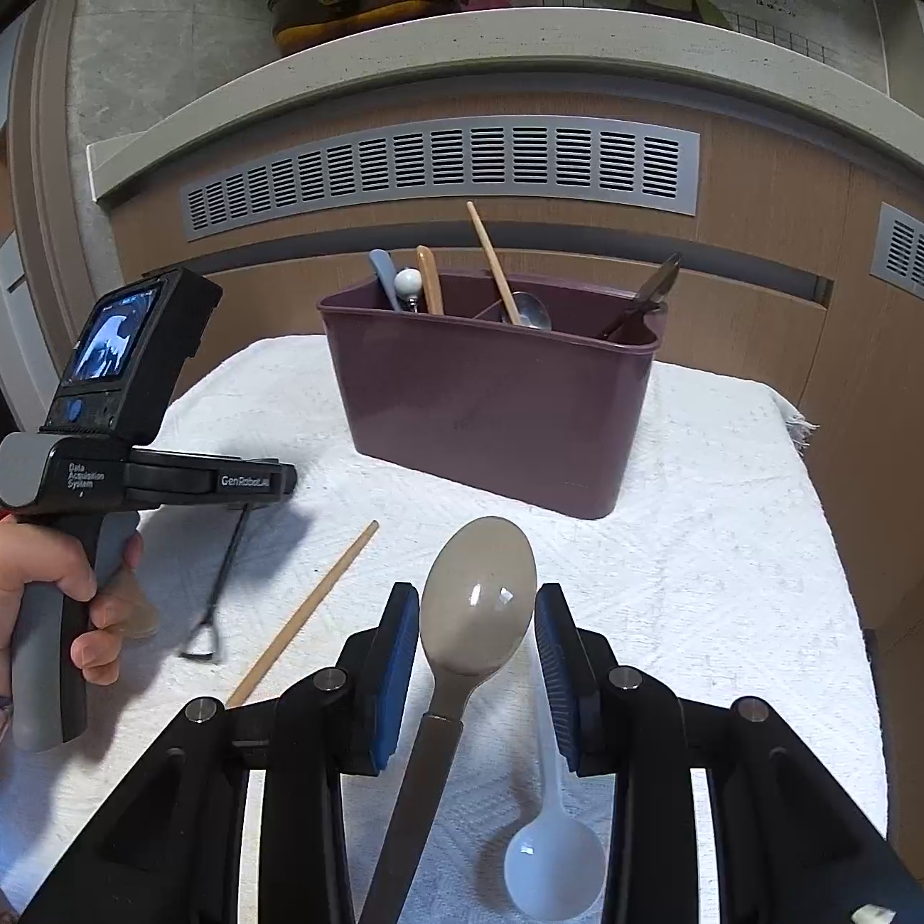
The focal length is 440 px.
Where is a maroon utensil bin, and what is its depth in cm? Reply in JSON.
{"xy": [494, 413], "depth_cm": 21.6}
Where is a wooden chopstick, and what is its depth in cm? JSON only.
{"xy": [306, 610], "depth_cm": 19.3}
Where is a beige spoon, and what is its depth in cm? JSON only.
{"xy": [480, 619], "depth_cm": 12.2}
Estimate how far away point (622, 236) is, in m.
0.328
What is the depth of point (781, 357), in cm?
34.0
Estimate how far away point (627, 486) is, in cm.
25.4
